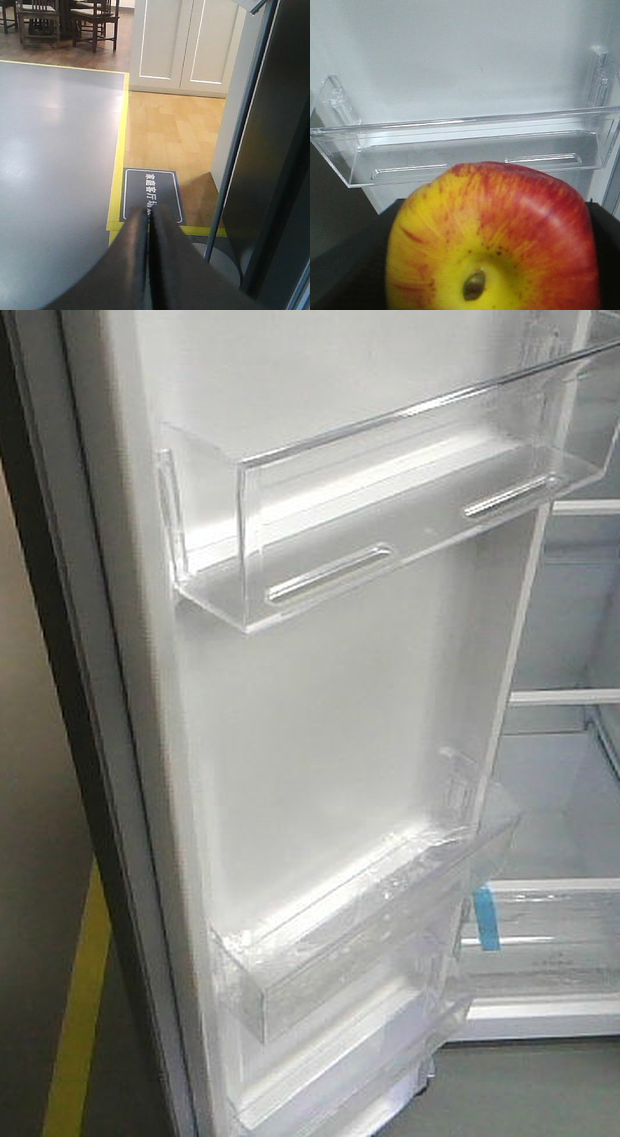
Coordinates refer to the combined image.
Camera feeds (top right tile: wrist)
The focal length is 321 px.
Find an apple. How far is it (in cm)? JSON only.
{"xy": [505, 218], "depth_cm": 8.9}
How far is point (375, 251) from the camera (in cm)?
8.5
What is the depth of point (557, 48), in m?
0.30
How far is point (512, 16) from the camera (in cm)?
27.3
